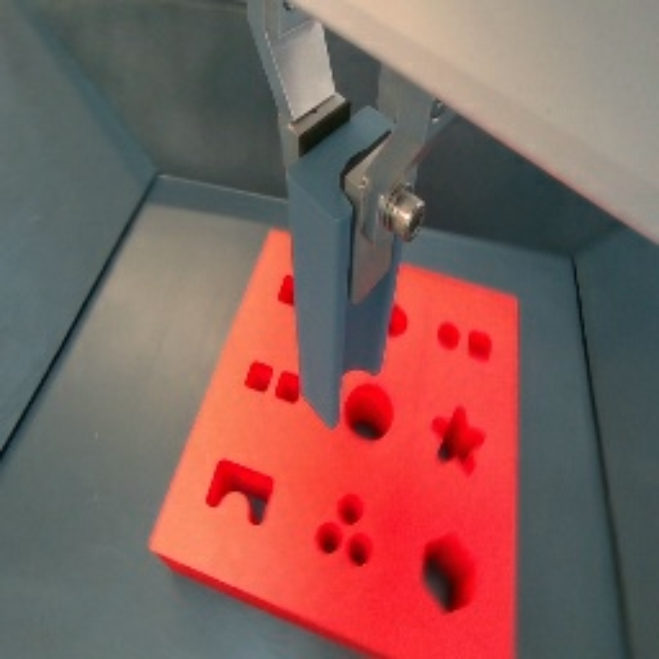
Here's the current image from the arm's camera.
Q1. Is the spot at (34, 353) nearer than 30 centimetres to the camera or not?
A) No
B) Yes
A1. A)

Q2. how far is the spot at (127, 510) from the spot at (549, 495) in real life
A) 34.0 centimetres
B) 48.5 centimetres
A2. A)

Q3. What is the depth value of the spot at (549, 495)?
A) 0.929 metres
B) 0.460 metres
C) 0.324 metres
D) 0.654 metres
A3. C)

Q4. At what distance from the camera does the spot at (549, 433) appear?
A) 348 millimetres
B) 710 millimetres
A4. A)

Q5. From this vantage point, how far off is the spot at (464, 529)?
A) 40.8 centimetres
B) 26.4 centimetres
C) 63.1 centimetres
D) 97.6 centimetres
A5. B)

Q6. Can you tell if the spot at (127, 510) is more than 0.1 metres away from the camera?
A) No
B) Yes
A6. B)

